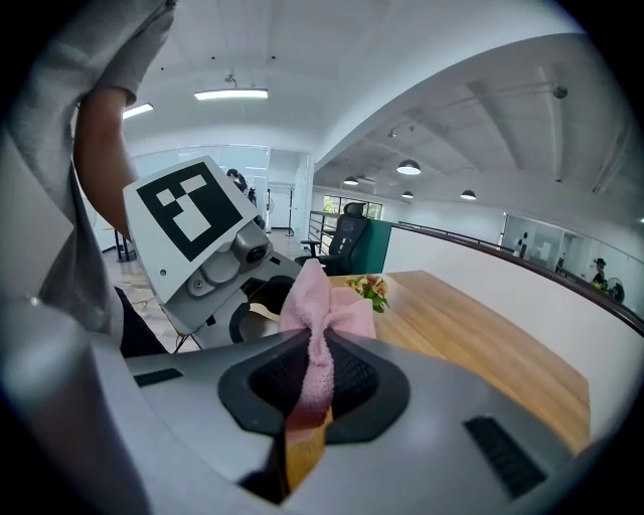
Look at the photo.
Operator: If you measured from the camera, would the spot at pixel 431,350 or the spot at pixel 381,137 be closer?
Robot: The spot at pixel 431,350
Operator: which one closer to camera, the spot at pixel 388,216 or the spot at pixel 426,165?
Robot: The spot at pixel 426,165
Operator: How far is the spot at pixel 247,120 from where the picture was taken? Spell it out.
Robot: Two hundred forty-three centimetres
